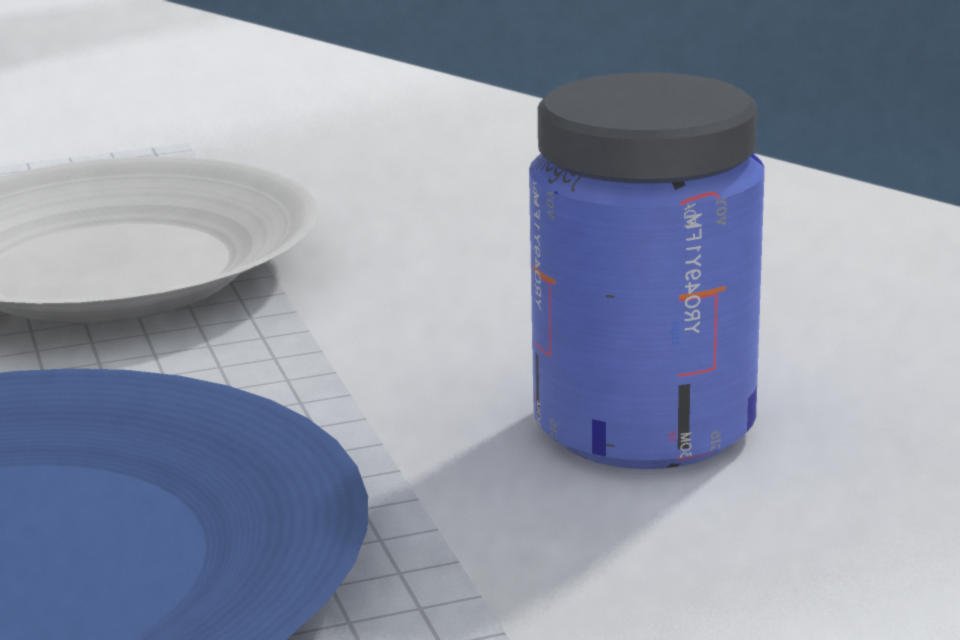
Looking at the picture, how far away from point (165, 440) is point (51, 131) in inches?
14.32

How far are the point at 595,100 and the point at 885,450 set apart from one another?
133 millimetres

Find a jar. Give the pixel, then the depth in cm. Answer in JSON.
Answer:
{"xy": [646, 267], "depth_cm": 49.8}

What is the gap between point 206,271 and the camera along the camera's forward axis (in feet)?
2.202

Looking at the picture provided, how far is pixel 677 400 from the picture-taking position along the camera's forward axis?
514mm

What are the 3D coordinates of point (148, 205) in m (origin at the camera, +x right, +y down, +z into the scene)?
(-0.132, -0.045, 0.727)

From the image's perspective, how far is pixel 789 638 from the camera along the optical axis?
0.445 meters

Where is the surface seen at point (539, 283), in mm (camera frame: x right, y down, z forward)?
(17, -10, 523)

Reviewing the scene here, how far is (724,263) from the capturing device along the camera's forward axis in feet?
1.653

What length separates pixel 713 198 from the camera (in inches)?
19.48

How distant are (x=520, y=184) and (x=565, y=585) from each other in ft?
1.052

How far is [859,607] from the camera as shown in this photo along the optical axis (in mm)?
457

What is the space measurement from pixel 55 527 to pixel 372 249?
0.760ft

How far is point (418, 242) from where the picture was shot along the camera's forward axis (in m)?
0.706

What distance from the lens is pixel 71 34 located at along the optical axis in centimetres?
102.9

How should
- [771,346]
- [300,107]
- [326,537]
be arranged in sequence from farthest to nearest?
[300,107]
[771,346]
[326,537]

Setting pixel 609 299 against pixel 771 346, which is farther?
pixel 771 346

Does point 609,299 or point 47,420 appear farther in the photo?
point 47,420
